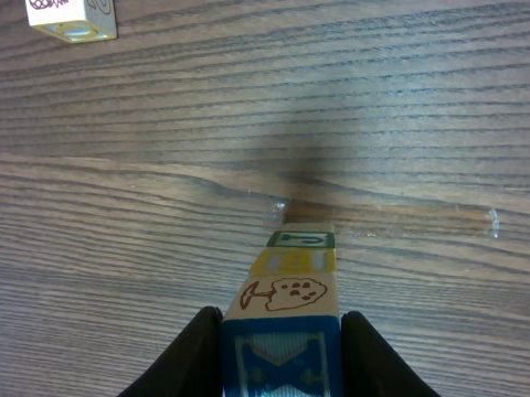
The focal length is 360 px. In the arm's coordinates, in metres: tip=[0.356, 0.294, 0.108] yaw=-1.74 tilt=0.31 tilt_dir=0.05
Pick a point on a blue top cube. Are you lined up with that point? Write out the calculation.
Blue top cube: at (281, 367)
Going straight down, the gripper lands at: (292, 328)
Gap right in the picture ≈ -0.001 m
Gap up in the picture ≈ 0.001 m
Picture right, in the arm's axes = (cos(yaw), sin(yaw)) = (cos(-1.74), sin(-1.74)) = (-0.168, -0.986)
Picture up, in the arm's axes = (-sin(yaw), cos(yaw)) = (0.986, -0.168)
Move = gap right · picture right + gap up · picture up = -0.001 · (-0.168, -0.986) + 0.001 · (0.986, -0.168) = (0.001, 0.001) m
Goal = tip + move = (0.356, 0.294) + (0.001, 0.001) = (0.357, 0.295) m
Distance to move = √(0.001² + 0.001²) = 0.001 m
Lined up (within 0.02 m)? 0.001 < 0.02, so yes
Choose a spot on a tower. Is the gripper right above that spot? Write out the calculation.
Tower: at (288, 291)
Going straight down, the gripper lands at: (292, 328)
Gap right in the picture ≈ -0.001 m
Gap up in the picture ≈ 0.010 m
Picture right, in the arm's axes = (cos(yaw), sin(yaw)) = (cos(-1.74), sin(-1.74)) = (-0.168, -0.986)
Picture up, in the arm's axes = (-sin(yaw), cos(yaw)) = (0.986, -0.168)
Move = gap right · picture right + gap up · picture up = -0.001 · (-0.168, -0.986) + 0.010 · (0.986, -0.168) = (0.010, -0.001) m
Goal = tip + move = (0.356, 0.294) + (0.010, -0.001) = (0.366, 0.293) m
Distance to move = √(0.010² + (-0.001)²) = 0.010 m
Lined up (within 0.02 m)? 0.010 < 0.02, so yes
